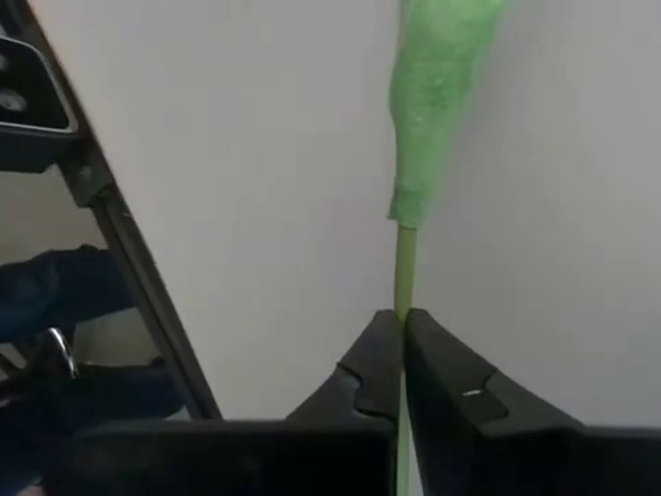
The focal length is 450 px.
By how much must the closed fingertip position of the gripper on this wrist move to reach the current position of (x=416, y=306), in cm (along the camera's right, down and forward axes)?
(1.0, 0.1, 3.9)

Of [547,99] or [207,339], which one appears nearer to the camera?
[547,99]

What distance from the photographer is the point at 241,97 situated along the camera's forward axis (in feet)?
0.535

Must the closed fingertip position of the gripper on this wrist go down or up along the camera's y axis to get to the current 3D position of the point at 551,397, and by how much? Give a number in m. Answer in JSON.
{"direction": "down", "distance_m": 0.028}

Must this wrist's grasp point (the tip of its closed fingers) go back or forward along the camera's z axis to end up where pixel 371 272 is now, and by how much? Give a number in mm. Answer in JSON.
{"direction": "forward", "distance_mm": 43}

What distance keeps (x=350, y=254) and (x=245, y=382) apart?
6.5cm

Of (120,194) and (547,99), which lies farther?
(120,194)

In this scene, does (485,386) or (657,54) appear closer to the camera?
(485,386)

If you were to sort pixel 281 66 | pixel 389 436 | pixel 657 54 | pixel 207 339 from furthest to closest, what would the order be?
pixel 207 339 > pixel 281 66 > pixel 657 54 > pixel 389 436

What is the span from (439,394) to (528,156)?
3.46 inches

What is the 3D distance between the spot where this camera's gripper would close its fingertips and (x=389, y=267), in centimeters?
4.2

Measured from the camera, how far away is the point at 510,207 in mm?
133

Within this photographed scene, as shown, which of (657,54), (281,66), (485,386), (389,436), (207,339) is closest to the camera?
(389,436)

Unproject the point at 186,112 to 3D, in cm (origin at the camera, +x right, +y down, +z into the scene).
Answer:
(-5.4, -5.1, 17.2)

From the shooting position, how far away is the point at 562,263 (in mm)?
129

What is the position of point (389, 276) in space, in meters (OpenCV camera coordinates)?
(0.020, 0.009, 0.149)

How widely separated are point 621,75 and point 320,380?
13.5cm

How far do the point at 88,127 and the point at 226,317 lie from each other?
0.319 ft

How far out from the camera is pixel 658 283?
0.391 feet

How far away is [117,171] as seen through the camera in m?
0.186

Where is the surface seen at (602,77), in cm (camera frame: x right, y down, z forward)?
(7.7, -4.8, 12.0)

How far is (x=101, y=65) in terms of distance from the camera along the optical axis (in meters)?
0.185

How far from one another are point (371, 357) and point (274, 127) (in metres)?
0.106

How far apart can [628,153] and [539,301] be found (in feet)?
0.162

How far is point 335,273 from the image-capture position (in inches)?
6.13

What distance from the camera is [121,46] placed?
0.592ft

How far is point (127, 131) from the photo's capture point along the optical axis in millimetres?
183
